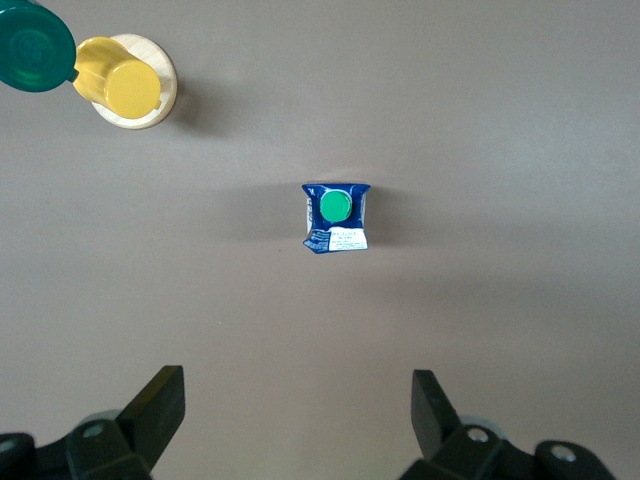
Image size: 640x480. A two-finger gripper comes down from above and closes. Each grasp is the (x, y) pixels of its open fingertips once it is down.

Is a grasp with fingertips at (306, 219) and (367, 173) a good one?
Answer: No

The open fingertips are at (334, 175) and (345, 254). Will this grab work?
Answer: Yes

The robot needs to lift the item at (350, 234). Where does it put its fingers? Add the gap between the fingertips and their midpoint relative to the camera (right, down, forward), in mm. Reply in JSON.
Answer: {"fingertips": [[302, 217], [374, 217]], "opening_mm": 76, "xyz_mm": [16, -29, 414]}

